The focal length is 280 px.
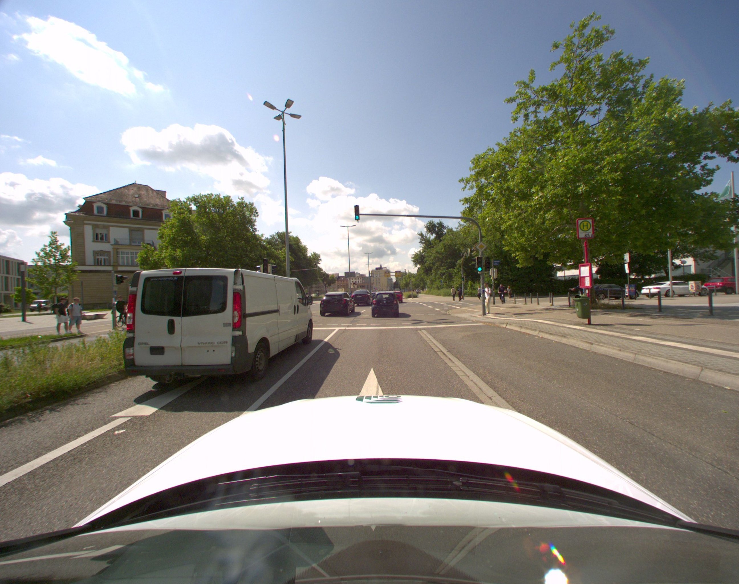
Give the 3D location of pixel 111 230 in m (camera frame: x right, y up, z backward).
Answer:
(-43.82, 9.77, -46.08)

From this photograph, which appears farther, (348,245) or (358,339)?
(348,245)

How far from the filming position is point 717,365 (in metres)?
4.08

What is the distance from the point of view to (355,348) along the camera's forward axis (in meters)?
7.55

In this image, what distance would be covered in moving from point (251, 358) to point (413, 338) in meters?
5.49

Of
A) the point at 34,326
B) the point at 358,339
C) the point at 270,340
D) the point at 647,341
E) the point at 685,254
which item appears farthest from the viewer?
the point at 685,254

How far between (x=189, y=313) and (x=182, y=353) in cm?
55

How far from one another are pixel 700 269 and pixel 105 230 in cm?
9811

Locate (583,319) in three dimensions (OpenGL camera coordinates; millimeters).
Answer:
(7209, -997, -9565)

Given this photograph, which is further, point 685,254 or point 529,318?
point 685,254

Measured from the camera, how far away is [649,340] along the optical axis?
5.91m

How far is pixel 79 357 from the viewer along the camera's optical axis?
4.78 m

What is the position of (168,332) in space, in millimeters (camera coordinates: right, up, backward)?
(-2886, -588, -3873)

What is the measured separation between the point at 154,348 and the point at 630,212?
15.5 metres

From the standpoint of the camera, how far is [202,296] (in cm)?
613

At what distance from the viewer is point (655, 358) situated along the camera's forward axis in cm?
472

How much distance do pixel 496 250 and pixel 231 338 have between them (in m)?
37.8

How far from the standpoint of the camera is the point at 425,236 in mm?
71223

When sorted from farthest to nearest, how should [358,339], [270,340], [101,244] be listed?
[101,244] → [358,339] → [270,340]

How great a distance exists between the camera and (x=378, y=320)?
14.5 metres

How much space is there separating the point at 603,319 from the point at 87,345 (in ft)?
45.5

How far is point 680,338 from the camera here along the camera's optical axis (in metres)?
5.80

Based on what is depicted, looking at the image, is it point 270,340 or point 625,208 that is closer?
point 270,340
